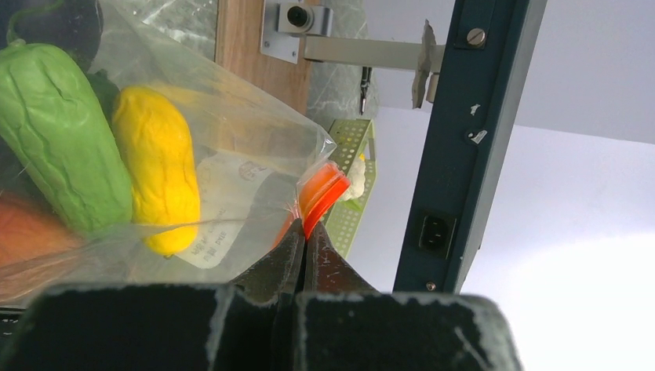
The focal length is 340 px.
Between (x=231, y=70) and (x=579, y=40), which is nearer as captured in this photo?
(x=231, y=70)

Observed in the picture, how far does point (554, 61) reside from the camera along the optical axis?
728 millimetres

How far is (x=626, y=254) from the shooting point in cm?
77.6

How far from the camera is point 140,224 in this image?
222mm

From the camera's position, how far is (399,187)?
978 millimetres

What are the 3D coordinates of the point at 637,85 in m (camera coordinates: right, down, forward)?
(0.657, -0.211, 0.717)

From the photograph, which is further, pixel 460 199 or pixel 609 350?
pixel 609 350

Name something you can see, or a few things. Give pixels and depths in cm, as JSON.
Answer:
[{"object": "zipper", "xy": [322, 192], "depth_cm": 13.1}]

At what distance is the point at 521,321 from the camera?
0.775 meters

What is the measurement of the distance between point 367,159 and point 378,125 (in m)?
0.286

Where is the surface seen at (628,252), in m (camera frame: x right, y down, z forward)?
(0.693, 0.155, 0.776)

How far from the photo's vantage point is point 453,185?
9.07 inches

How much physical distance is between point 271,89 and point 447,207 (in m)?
0.324

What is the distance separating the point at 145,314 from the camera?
0.032 meters

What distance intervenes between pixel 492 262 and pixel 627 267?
0.282 metres

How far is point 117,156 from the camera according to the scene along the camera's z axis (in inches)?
7.76

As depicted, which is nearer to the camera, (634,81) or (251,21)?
(251,21)

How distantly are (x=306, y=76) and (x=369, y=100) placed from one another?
0.444 meters
